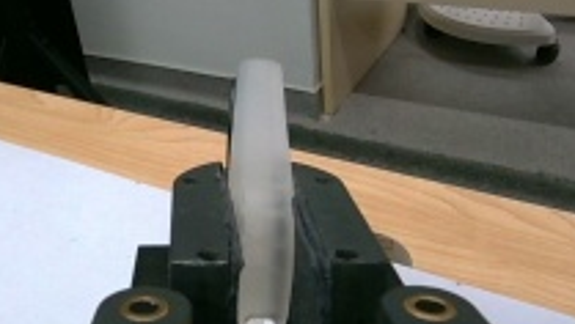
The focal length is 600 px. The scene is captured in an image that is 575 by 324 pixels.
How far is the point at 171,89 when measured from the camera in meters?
1.771

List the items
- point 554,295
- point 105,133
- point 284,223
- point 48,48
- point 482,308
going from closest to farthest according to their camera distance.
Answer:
1. point 284,223
2. point 482,308
3. point 554,295
4. point 105,133
5. point 48,48

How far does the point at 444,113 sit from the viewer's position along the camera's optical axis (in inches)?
62.35

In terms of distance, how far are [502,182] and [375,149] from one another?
0.289m

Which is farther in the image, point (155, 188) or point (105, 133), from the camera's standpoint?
point (105, 133)

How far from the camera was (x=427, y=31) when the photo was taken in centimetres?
196.5

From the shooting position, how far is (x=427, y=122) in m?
1.560

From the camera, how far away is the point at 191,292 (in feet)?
0.251

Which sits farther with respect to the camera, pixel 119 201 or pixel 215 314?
pixel 119 201

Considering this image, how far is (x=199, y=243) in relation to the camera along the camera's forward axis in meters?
0.081

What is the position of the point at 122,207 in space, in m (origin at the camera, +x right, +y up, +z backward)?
(-0.102, -0.028, -0.359)

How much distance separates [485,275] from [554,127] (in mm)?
1288

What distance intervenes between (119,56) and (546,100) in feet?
3.907

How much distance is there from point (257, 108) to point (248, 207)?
0.050 m

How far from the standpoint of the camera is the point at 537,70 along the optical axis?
67.69 inches

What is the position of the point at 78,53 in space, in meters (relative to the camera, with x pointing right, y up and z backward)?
(-0.552, 0.287, -1.524)

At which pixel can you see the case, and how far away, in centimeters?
[259, 141], 11.8 centimeters

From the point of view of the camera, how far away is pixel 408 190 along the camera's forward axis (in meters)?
0.383
